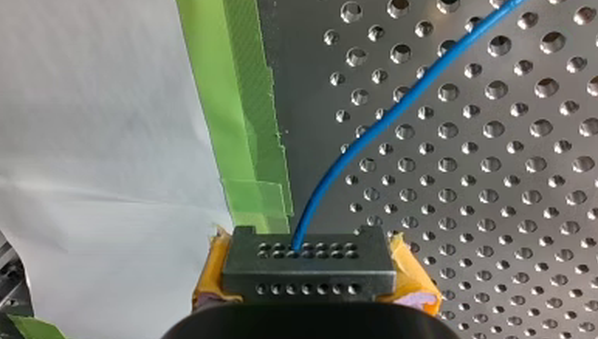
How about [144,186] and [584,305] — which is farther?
[144,186]

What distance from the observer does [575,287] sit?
26.5cm

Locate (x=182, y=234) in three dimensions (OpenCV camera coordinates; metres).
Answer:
(-0.083, 0.046, 0.331)

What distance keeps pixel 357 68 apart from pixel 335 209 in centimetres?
9.1

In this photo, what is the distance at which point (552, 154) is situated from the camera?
0.725 ft

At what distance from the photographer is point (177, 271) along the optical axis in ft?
1.18

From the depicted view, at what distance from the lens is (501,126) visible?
22.1 cm

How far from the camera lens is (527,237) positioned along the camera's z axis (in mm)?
253

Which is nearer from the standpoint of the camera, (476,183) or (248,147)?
(476,183)

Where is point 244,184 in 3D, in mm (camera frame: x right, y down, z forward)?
(-34, 9, 284)

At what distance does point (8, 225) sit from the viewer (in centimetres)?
41.7

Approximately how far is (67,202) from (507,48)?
0.32 metres

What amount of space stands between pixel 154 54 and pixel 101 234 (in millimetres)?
180

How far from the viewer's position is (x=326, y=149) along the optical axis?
252mm

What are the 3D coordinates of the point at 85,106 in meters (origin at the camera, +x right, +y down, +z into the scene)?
(-0.130, -0.039, 0.287)

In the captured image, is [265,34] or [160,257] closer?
[265,34]

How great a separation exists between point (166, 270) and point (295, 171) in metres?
0.16

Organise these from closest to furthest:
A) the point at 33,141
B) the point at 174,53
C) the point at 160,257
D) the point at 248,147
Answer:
the point at 174,53 → the point at 248,147 → the point at 33,141 → the point at 160,257

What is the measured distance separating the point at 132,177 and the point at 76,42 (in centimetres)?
9.2

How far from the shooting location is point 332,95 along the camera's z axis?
0.761ft

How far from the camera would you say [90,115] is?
0.29 meters

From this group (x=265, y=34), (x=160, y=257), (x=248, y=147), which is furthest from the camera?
(x=160, y=257)

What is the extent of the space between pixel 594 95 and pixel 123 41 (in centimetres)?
22.6
